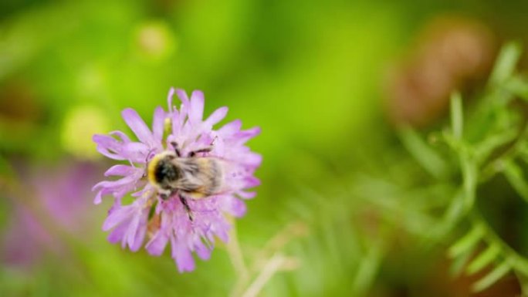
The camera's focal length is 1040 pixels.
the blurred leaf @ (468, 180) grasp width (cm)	0.3
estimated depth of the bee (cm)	19.7
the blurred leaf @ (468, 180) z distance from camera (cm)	23.6
